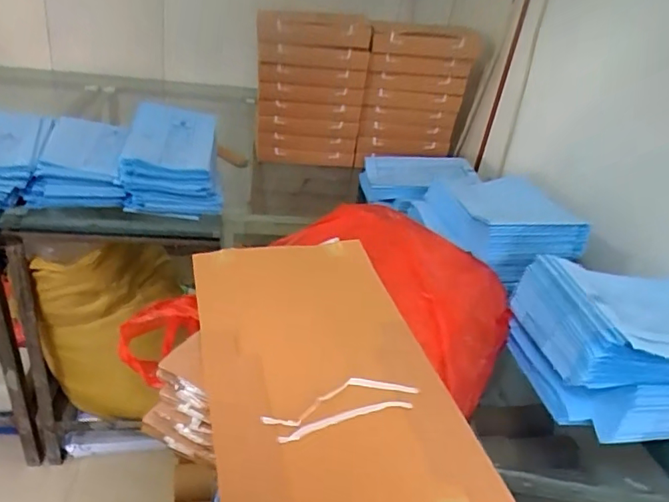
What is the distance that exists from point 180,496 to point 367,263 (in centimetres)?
59.3

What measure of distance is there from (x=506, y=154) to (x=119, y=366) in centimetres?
122.5

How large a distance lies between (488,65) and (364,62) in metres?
0.31

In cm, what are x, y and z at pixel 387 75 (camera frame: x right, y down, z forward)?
(13.0, -43.5, 129.2)

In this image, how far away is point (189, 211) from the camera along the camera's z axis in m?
1.24

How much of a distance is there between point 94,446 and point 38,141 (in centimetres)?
95.7

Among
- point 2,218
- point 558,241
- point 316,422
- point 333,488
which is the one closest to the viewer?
point 333,488

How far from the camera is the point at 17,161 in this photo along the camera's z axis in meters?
1.22

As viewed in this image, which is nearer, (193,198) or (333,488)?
(333,488)

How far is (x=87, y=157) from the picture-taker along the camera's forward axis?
1.27m

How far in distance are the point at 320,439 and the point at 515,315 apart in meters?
0.43

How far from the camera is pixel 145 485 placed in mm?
1561

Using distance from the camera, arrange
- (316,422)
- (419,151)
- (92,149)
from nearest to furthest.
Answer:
(316,422), (92,149), (419,151)

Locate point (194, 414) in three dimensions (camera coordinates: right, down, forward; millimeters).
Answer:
(-175, 204, 633)

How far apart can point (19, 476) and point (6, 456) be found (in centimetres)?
7.3

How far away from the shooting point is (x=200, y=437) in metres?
0.63

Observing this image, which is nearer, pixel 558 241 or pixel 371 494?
pixel 371 494

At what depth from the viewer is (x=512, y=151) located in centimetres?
138.4

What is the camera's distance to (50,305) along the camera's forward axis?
1.34m

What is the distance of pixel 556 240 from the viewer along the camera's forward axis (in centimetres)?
97.3

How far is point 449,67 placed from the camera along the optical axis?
1.27 meters

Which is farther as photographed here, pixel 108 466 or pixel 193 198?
pixel 108 466

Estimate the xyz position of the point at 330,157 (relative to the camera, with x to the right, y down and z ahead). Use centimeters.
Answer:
(-1.3, -27.8, 154.7)
